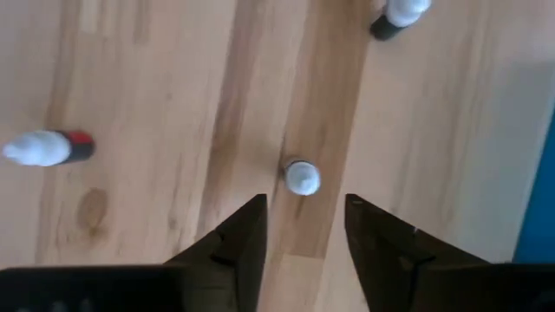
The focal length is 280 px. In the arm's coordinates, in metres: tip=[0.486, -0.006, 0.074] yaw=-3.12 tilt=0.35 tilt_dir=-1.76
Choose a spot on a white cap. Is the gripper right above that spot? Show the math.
White cap: pixel (301, 172)
Where the gripper would land: (295, 190)
Error right in the picture ~ 0.003 m
Error up in the picture ~ 0.009 m
Picture right, in the arm's axes = (cos(yaw), sin(yaw)) = (cos(-3.12), sin(-3.12)) = (-1.000, -0.022)
Picture up, in the arm's axes = (-sin(yaw), cos(yaw)) = (0.022, -1.000)
Move = error right * picture right + error up * picture up = 0.003 * (-1.000, -0.022) + 0.009 * (0.022, -1.000) = (-0.003, -0.009) m
Goal = tip + move = (0.486, -0.006) + (-0.003, -0.009) = (0.483, -0.015) m
Distance to move = sqrt((-0.003)**2 + (-0.009)**2) = 0.009 m
Lined up (within 0.02 m)? 0.009 < 0.02, so yes
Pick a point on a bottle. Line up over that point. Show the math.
Bottle: pixel (43, 147)
Where the gripper would land: (295, 190)
Error right in the picture ~ -0.124 m
Error up in the picture ~ 0.022 m
Picture right, in the arm's axes = (cos(yaw), sin(yaw)) = (cos(-3.12), sin(-3.12)) = (-1.000, -0.022)
Picture up, in the arm's axes = (-sin(yaw), cos(yaw)) = (0.022, -1.000)
Move = error right * picture right + error up * picture up = -0.124 * (-1.000, -0.022) + 0.022 * (0.022, -1.000) = (0.124, -0.019) m
Goal = tip + move = (0.486, -0.006) + (0.124, -0.019) = (0.610, -0.025) m
Distance to move = sqrt(0.124**2 + (-0.019)**2) = 0.125 m
Lined up before moving (within 0.02 m)? 0.125 >= 0.02, so no
